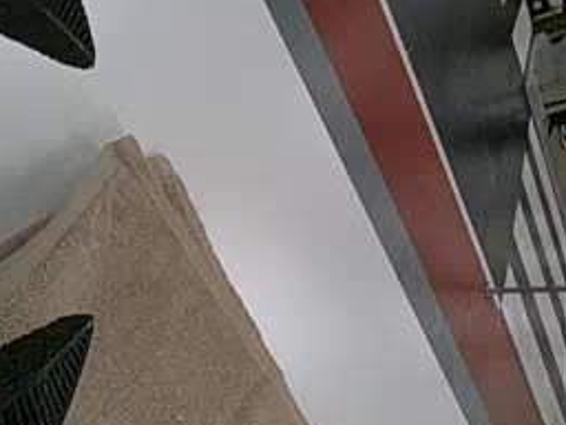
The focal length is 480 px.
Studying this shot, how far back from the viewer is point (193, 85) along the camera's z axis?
0.353 metres

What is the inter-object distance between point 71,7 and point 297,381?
334 mm

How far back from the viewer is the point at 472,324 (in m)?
3.191

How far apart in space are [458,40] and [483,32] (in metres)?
0.915

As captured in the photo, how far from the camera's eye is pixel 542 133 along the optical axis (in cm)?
617.4

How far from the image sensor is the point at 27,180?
0.251 metres

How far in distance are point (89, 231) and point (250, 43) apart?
22.6cm

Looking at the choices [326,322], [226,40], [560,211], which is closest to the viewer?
[226,40]

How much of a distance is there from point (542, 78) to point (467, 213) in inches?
166.02

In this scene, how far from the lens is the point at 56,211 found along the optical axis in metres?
0.261

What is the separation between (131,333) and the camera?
286mm

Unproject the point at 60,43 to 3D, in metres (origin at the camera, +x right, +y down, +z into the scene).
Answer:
(-0.079, -0.061, 0.168)

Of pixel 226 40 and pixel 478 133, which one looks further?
pixel 478 133

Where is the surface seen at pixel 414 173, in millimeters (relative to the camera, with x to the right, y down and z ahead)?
(770, -228, 2792)

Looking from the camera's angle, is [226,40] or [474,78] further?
[474,78]

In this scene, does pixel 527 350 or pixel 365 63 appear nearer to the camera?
pixel 365 63

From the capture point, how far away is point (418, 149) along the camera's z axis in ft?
9.541

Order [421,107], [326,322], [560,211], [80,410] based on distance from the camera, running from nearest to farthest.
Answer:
[80,410]
[326,322]
[421,107]
[560,211]

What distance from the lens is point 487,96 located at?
439.4cm

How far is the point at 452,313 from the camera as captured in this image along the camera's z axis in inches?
116.10

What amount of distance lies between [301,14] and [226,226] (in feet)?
6.273

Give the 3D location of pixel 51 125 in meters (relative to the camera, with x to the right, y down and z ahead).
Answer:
(-0.129, -0.049, 0.265)

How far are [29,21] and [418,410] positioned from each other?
572mm
